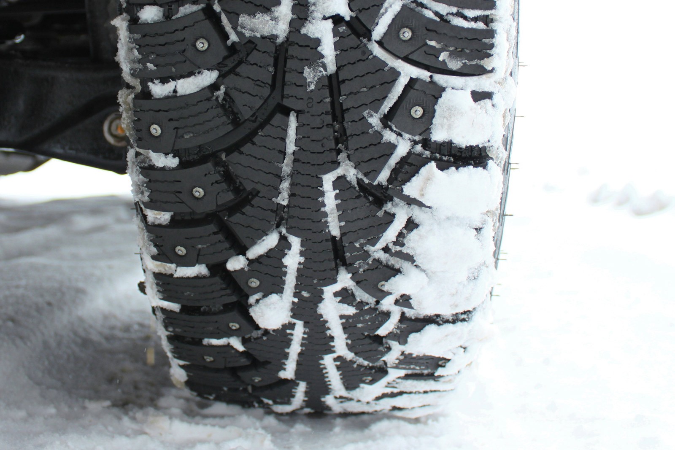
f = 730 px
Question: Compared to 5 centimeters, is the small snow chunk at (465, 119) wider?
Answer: no

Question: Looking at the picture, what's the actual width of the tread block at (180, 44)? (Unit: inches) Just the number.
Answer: 1

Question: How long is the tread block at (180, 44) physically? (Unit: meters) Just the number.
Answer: 0.05

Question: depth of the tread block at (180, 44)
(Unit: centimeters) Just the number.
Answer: 40

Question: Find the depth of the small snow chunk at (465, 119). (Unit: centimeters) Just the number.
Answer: 41

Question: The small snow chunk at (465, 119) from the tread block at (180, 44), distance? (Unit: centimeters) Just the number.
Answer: 16

